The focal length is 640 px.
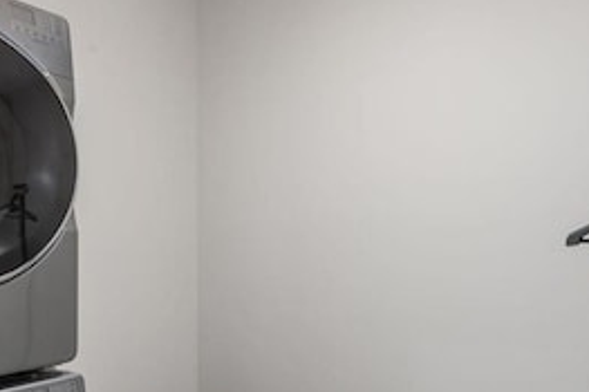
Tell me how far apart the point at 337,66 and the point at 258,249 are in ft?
3.01

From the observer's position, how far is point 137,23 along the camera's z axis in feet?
10.1

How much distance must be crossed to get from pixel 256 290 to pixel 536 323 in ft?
4.38

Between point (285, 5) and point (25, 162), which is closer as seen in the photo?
point (25, 162)

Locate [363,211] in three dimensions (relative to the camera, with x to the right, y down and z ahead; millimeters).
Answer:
(314, 73, 2750)

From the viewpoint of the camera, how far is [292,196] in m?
2.97

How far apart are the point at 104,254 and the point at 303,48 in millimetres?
1239

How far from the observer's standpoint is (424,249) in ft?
8.44

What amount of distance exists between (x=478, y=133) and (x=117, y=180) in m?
1.53

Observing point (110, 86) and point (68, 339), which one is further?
point (110, 86)

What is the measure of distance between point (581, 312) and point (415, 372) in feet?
2.41

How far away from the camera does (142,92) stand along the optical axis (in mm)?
3049

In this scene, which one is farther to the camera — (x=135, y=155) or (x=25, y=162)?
(x=135, y=155)

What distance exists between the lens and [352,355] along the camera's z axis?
2.74 meters

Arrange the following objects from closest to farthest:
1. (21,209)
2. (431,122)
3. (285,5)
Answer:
(21,209)
(431,122)
(285,5)

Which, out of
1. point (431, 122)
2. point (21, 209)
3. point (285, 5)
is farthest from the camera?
point (285, 5)

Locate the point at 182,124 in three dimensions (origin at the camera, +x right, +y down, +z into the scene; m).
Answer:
(-0.50, -0.33, 3.23)

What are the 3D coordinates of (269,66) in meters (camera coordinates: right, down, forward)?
(-0.09, -0.59, 3.10)

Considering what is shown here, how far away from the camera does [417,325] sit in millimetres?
2571

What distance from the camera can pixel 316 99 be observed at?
115 inches

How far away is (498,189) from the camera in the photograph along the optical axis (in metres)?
2.40

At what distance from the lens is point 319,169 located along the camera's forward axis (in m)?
2.90

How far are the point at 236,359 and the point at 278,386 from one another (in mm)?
268
